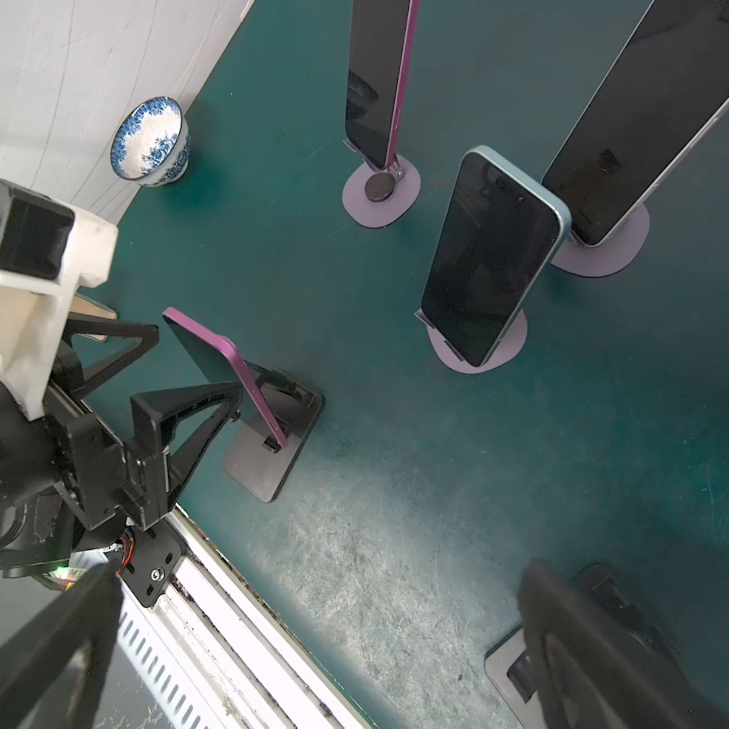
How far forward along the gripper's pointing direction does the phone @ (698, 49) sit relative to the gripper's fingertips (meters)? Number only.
0.208
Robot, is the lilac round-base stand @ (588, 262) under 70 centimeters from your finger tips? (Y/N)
Y
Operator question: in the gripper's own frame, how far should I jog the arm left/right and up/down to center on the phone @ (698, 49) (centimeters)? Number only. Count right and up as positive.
(+20.8, +12.8)
